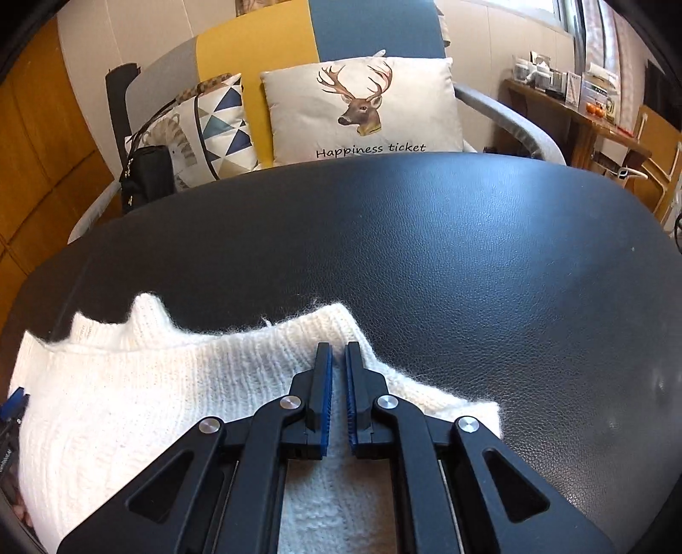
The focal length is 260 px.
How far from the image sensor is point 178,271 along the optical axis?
200 millimetres

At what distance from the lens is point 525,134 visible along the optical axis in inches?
13.02

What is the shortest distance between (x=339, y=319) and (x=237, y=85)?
72.4 cm

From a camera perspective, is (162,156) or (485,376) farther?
(162,156)

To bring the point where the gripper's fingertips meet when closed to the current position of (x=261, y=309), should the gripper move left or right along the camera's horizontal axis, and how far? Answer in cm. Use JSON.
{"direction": "left", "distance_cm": 4.8}

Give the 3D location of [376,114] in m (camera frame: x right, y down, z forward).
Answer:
(0.093, -0.397, 0.523)

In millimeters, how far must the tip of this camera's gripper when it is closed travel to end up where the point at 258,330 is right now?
50

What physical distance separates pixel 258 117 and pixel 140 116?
1.691ft

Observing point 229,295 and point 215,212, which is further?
point 215,212

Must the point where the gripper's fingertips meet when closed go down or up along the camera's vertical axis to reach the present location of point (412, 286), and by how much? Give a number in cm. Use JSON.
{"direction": "up", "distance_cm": 3.4}

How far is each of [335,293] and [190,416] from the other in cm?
11.2

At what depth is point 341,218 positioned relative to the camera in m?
0.204

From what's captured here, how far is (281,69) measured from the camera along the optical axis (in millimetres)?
515

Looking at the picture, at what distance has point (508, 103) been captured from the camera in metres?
0.746

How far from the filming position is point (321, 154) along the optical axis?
0.596 m

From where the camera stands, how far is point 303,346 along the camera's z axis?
0.427ft

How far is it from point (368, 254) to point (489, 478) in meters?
0.149

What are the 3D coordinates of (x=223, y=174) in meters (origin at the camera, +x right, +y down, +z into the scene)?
(-0.318, -0.305, 0.644)

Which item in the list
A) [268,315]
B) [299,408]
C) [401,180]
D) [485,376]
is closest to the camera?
[299,408]

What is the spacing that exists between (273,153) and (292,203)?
1.838 feet

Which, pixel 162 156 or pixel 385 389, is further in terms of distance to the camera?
pixel 162 156

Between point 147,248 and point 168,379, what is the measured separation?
0.186 m

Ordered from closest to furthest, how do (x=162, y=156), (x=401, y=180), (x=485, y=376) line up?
(x=485, y=376) < (x=401, y=180) < (x=162, y=156)

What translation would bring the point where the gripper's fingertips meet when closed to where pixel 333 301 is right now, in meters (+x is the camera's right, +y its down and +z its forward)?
(-0.003, -0.026, 0.027)

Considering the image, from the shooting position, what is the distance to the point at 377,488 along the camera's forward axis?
82mm

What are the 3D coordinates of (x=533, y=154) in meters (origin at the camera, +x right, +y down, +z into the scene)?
(0.350, -0.227, 0.326)

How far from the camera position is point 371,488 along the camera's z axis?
0.082 m
